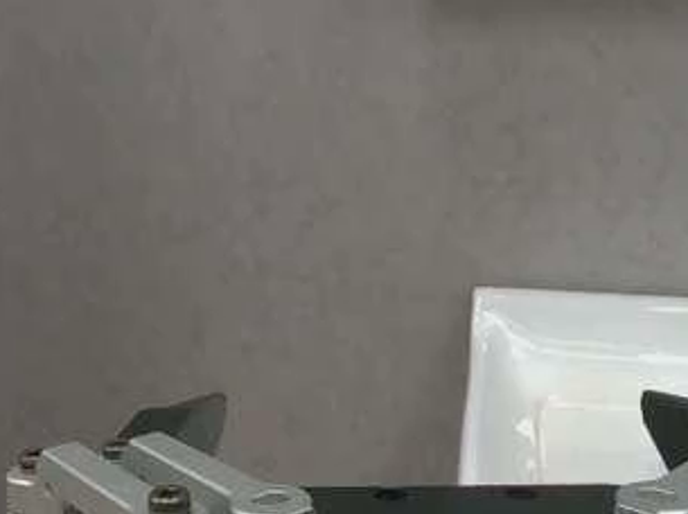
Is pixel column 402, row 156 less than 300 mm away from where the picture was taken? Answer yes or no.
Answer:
No
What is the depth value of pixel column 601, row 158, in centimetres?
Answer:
Approximately 75.6 cm
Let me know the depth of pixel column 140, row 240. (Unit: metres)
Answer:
Approximately 0.855 m
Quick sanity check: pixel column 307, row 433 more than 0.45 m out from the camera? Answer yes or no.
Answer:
Yes
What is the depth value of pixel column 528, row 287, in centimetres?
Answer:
Approximately 80.1 cm
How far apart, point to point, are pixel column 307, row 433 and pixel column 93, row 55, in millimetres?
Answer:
Approximately 413 mm
